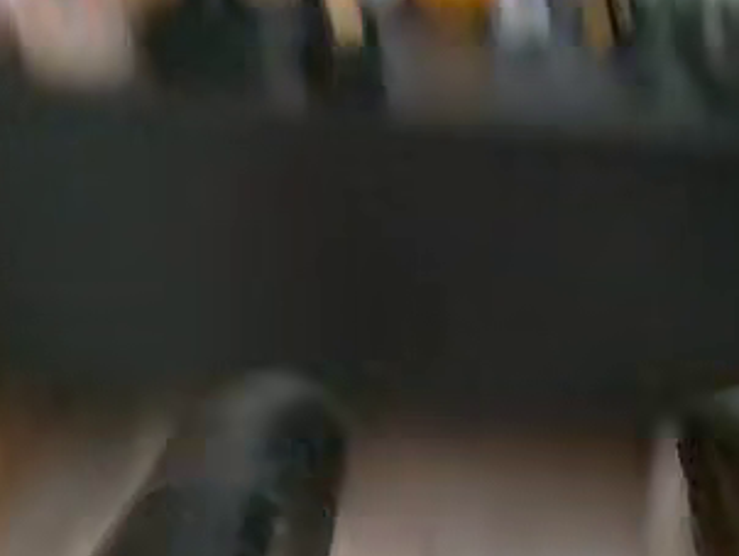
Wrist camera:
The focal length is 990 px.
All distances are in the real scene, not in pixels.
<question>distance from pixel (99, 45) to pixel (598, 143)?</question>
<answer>434 mm</answer>
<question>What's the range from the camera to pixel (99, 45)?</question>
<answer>891 mm</answer>
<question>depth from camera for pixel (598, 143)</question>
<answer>829 mm</answer>
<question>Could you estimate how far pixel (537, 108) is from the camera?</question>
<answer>861 mm</answer>
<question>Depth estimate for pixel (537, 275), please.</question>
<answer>878 mm</answer>
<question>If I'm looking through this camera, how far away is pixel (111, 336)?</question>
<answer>946 mm</answer>
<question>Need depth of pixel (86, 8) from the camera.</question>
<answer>947 mm</answer>
